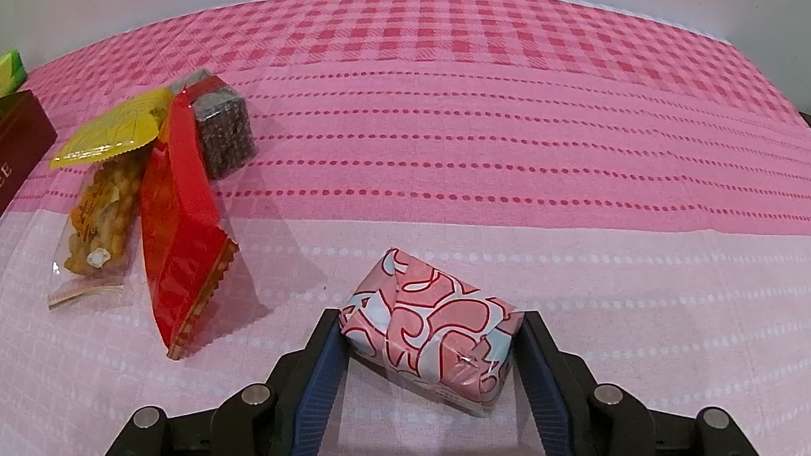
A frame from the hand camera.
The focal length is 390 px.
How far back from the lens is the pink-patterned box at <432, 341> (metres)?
0.102 metres
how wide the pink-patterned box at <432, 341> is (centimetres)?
3.3 centimetres
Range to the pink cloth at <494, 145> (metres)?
0.187 metres
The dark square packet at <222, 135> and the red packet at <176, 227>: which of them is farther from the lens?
the dark square packet
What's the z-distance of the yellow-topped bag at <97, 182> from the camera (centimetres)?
14.4 centimetres
